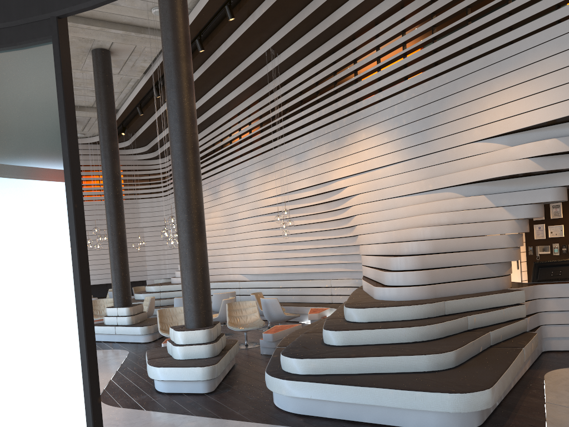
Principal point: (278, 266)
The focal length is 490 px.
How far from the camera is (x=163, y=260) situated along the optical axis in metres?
18.3

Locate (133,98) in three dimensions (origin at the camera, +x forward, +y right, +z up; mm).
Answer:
(13031, -3861, 4462)

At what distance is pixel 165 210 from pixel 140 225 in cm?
113

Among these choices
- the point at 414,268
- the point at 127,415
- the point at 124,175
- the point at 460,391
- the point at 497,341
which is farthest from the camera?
the point at 124,175

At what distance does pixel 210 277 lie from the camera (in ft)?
44.9

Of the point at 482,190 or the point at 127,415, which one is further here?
the point at 482,190

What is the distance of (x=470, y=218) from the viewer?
21.3 feet

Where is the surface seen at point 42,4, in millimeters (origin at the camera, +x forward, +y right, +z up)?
(1606, -775, 860)

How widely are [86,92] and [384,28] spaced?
841 cm

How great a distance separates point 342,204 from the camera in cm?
934

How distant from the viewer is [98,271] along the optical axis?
705 inches

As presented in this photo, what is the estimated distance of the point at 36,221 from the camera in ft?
5.57

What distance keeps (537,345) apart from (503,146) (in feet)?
8.31

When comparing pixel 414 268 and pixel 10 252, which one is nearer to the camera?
pixel 10 252

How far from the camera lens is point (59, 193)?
1673 mm

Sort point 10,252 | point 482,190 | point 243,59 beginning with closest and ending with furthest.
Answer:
point 10,252, point 482,190, point 243,59

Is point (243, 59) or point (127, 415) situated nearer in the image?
point (127, 415)

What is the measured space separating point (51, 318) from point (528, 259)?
9.17 metres

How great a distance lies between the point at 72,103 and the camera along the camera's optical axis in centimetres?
166

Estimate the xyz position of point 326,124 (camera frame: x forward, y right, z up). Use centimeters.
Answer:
(942, 92, 272)

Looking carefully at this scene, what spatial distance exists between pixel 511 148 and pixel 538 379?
110 inches

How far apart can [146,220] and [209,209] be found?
4.63 meters

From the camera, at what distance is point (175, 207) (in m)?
6.36
